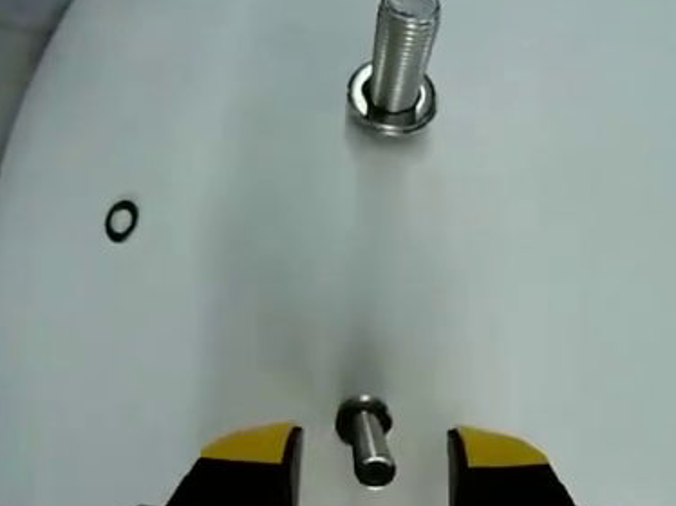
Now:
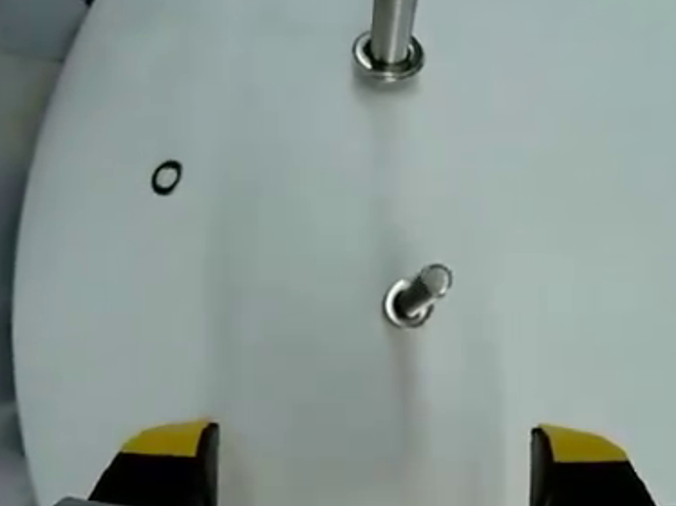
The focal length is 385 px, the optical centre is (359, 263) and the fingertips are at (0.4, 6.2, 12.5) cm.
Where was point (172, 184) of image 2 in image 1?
[127, 229]
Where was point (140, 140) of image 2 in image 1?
[99, 171]
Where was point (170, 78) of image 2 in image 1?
[142, 93]
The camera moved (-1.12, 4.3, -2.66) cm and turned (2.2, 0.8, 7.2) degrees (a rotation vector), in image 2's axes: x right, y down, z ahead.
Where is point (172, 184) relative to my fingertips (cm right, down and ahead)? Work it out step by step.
Match in image 1: (127, 229)
Lens distortion: too large to triangulate
Estimated depth: about 17.0 cm
Right of the camera: about -9.1 cm
Down from the camera: about -3.9 cm
From the fingertips = (right, down, depth) - fingertips = (-9.1, -3.9, 17.0) - (0.4, 6.2, 12.5) = (-9.5, -10.1, 4.5) cm
Would the fingertips close on that exact spot? no
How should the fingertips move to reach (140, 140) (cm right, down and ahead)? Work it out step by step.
Match in image 1: (99, 171)
Lens distortion: too large to triangulate
Estimated depth: about 17.6 cm
Right of the camera: about -11.8 cm
Down from the camera: about -6.7 cm
From the fingertips = (right, down, depth) - fingertips = (-11.8, -6.7, 17.6) - (0.4, 6.2, 12.5) = (-12.2, -12.9, 5.1) cm
Would the fingertips close on that exact spot? no
